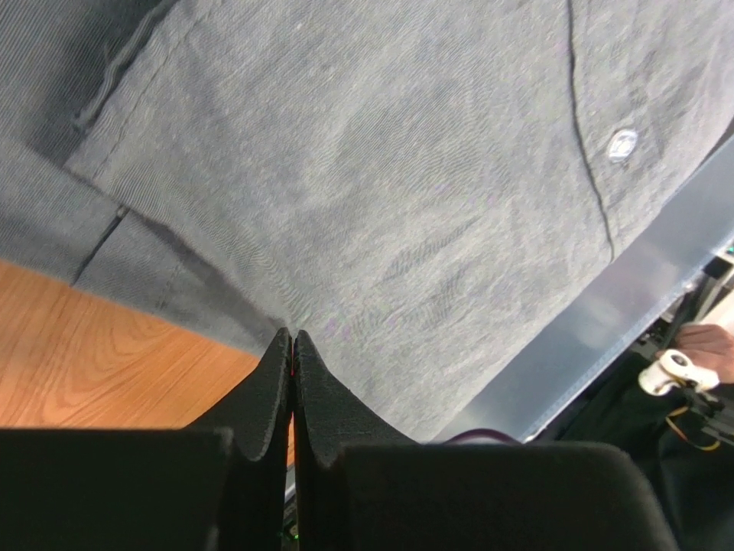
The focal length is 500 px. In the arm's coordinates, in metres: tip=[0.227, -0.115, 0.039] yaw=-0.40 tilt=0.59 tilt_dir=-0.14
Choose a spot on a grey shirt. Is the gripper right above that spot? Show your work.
Grey shirt: pixel (350, 184)
Spot straight below the gripper: (245, 285)
Error right in the image ≈ 0.041 m
Error up in the image ≈ 0.027 m
Image right, in the arm's axes = (cos(yaw), sin(yaw)) = (cos(-0.40), sin(-0.40)) = (0.921, -0.389)
Image up, in the arm's axes = (-sin(yaw), cos(yaw)) = (0.389, 0.921)
Move = error right · image right + error up · image up = 0.041 · (0.921, -0.389) + 0.027 · (0.389, 0.921) = (0.048, 0.009) m
Target = tip + move = (0.227, -0.115) + (0.048, 0.009) = (0.275, -0.106) m
Distance to move = √(0.048² + 0.009²) = 0.049 m
Lined up (within 0.02 m)? 0.049 ≥ 0.02, so no
